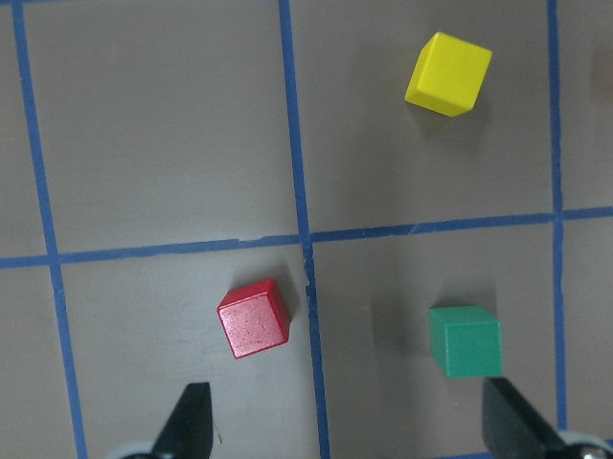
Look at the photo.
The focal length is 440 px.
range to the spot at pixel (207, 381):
17.2 inches
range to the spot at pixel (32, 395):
17.1 inches
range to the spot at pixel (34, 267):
16.5 inches
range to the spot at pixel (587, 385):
17.5 inches
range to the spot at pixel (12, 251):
16.4 inches
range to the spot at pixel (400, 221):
16.6 inches
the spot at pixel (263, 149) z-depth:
16.2 inches
